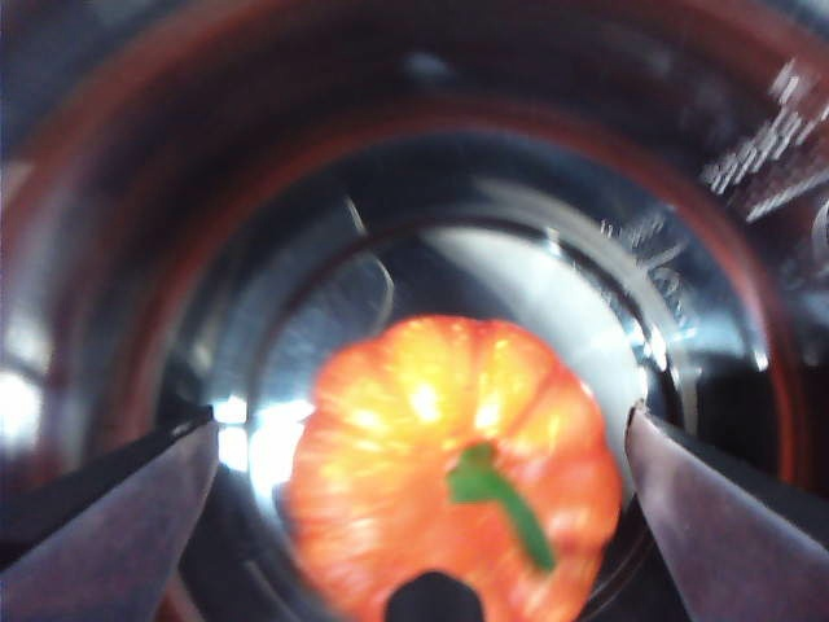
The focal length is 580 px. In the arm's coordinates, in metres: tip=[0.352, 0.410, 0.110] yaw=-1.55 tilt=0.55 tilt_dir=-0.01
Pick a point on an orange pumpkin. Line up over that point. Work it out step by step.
Orange pumpkin: at (452, 467)
Spot straight below the gripper: (424, 422)
Gap right in the image ≈ 0.005 m
Gap up in the image ≈ -0.008 m
Image right, in the arm's axes = (cos(yaw), sin(yaw)) = (cos(-1.55), sin(-1.55)) = (0.021, -1.000)
Image up, in the arm's axes = (-sin(yaw), cos(yaw)) = (1.000, 0.021)
Move = gap right × image right + gap up × image up = 0.005 × (0.021, -1.000) + (-0.008) × (1.000, 0.021) = (-0.008, -0.005) m
Target = tip + move = (0.352, 0.410) + (-0.008, -0.005) = (0.344, 0.405) m
Distance to move = √((-0.008)² + (-0.005)²) = 0.009 m
Lined up to begin with (within 0.02 m)? 0.009 < 0.02, so yes
